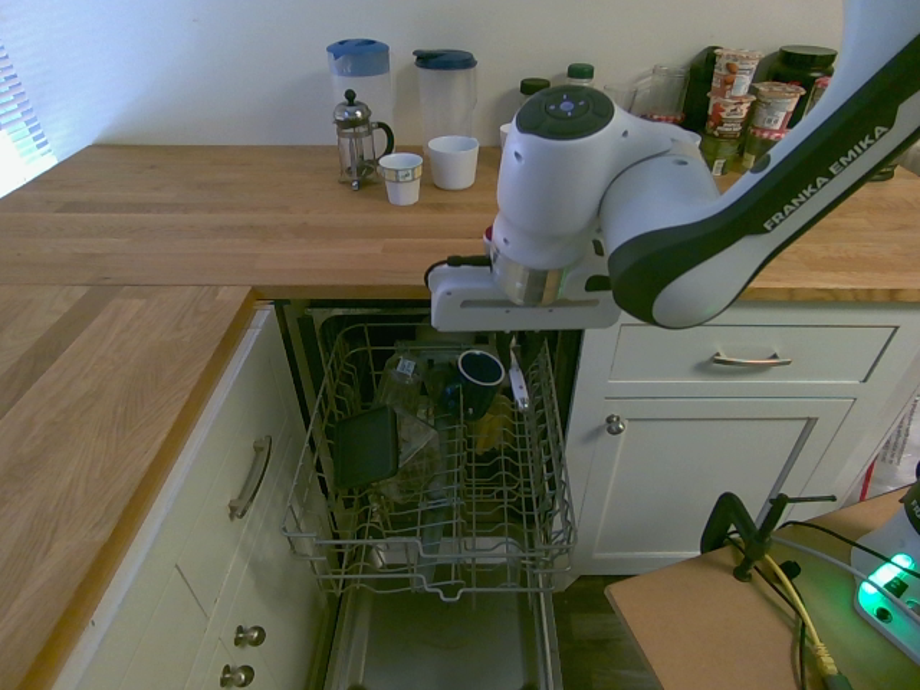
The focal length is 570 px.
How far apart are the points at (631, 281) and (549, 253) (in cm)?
9.1
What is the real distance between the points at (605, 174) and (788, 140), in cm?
12.5
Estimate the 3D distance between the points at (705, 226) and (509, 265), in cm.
17.3
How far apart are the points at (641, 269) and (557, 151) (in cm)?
10.5
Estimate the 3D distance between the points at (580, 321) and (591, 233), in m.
0.126
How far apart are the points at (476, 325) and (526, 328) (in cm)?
5.5
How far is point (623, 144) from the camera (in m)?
0.433
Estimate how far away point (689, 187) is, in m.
0.431
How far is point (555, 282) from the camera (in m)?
0.521
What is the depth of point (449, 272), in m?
0.561
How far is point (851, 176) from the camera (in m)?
0.365
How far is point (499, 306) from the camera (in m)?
0.586
